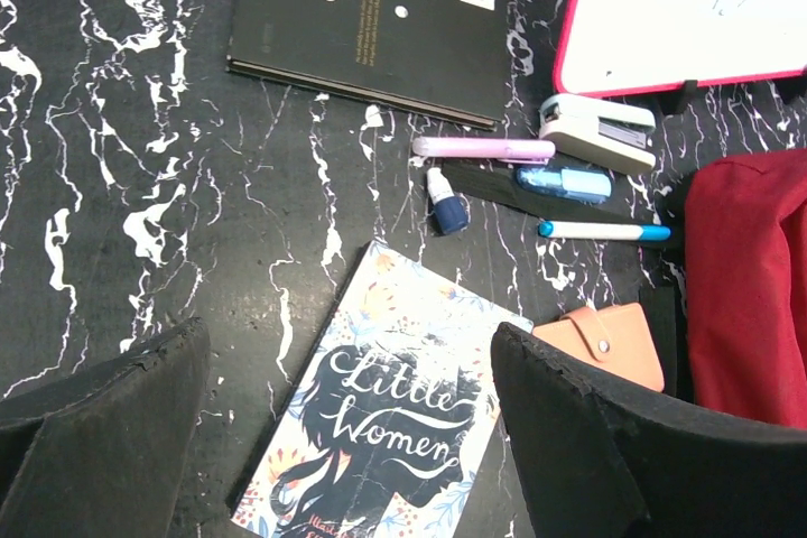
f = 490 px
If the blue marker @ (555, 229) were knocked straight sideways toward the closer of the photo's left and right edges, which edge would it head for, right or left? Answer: right
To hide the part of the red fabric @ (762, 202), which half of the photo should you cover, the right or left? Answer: right
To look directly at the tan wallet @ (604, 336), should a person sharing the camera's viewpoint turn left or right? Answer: right
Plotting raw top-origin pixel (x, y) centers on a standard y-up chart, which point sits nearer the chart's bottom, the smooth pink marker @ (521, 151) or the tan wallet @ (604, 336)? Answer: the smooth pink marker
